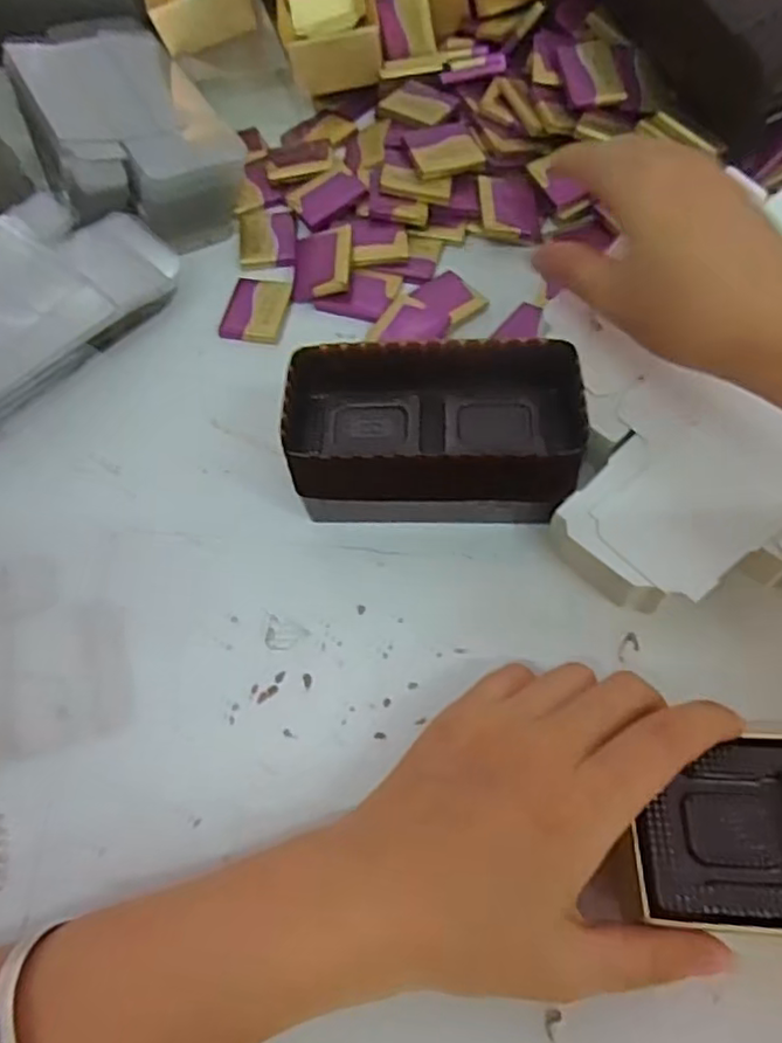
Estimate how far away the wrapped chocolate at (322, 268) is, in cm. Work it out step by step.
Opposite edges: (322, 231), (322, 298)
Real size ≈ 3.6 cm
Size in the image = 298 − 231 = 67 px
Focal length ≈ 720 px
Distance = focal length × real size / size in the image = 720 × 3.6 / 67 = 38.7 cm
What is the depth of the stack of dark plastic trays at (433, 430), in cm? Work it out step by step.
Opposite edges: (280, 430), (588, 430)
Real size ≈ 12.9 cm
Size in the image = 588 − 280 = 308 px
Distance = focal length × real size / size in the image = 720 × 12.9 / 308 = 30.2 cm
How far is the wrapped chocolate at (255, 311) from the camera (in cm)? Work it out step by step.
Opposite edges: (224, 311), (288, 311)
Real size ≈ 3.4 cm
Size in the image = 288 − 224 = 64 px
Distance = focal length × real size / size in the image = 720 × 3.4 / 64 = 38.2 cm
